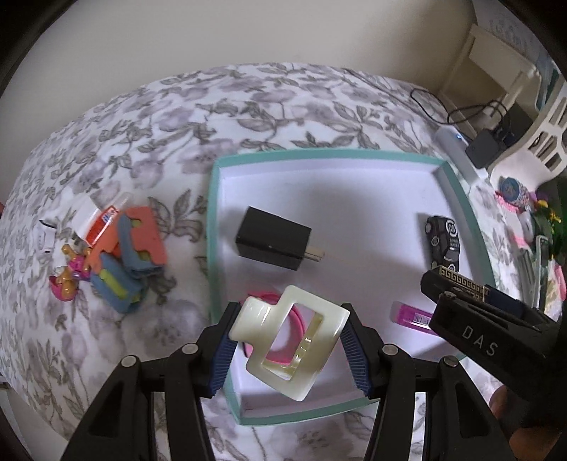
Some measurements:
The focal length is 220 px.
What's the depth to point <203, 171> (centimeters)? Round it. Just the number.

22

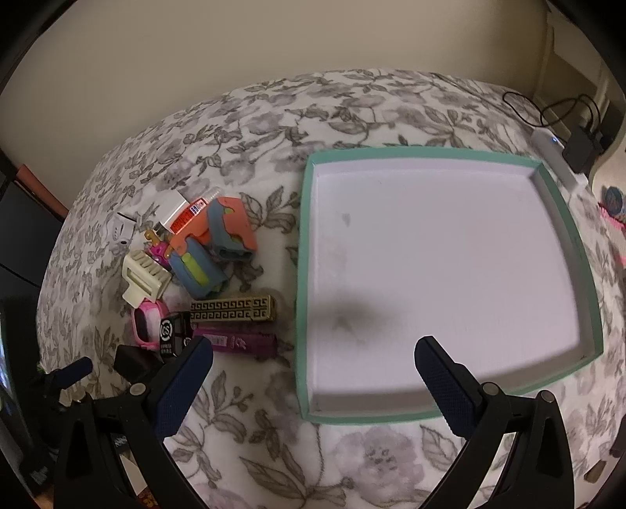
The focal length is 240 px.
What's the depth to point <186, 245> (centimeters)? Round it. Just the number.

22

